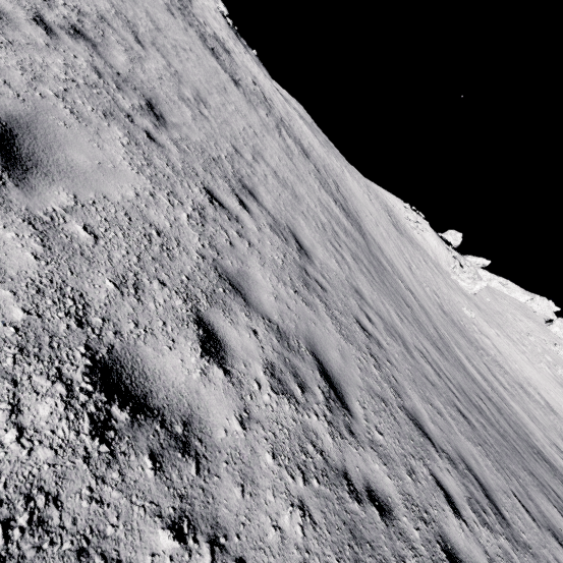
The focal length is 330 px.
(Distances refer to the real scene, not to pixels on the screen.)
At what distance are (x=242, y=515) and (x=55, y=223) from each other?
2555 millimetres

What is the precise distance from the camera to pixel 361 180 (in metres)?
41.5

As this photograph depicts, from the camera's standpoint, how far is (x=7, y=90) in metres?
3.18

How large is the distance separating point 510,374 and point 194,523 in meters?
35.9

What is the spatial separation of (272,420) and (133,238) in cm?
218

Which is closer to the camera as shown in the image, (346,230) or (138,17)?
(138,17)

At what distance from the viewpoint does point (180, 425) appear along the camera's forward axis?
2.18 meters

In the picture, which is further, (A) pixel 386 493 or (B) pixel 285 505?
(A) pixel 386 493

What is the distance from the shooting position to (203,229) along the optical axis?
14.5 feet

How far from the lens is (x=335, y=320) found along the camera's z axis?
19.8ft

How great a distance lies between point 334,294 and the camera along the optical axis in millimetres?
7162

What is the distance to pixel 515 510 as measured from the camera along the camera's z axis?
21.1 feet

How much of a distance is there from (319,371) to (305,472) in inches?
60.0

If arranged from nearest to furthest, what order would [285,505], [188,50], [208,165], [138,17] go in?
[285,505], [208,165], [138,17], [188,50]

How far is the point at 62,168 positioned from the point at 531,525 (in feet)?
32.0

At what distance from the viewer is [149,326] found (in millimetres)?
2558

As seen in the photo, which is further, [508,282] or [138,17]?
[508,282]

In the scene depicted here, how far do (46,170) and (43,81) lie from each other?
1.87 meters

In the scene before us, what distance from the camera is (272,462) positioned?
258 centimetres

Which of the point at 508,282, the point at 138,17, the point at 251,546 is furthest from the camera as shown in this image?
the point at 508,282

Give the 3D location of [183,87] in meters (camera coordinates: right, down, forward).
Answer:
(-2.75, -5.43, 9.02)

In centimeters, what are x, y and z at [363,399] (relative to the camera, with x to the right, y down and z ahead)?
(115, 166, 464)

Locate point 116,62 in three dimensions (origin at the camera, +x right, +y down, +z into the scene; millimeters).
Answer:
(-3298, -4365, 6372)
